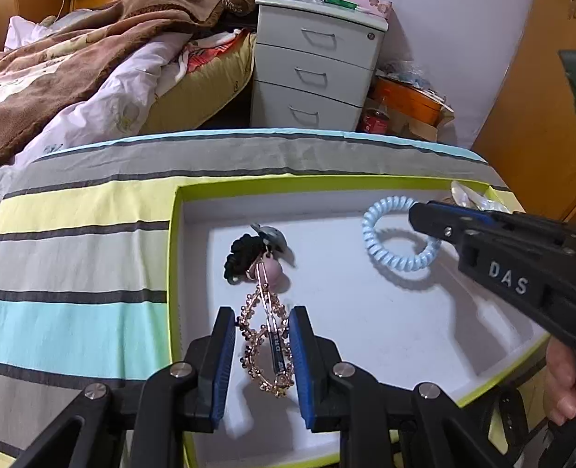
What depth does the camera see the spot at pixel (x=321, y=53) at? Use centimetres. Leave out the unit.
75.8

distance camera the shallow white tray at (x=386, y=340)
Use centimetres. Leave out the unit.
15.2

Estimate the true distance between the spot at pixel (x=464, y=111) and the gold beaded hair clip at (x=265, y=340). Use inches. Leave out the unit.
58.3

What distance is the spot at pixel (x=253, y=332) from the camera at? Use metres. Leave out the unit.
0.127

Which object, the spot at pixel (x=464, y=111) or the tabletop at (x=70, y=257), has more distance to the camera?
spot at pixel (x=464, y=111)

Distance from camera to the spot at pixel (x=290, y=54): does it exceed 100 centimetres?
nope

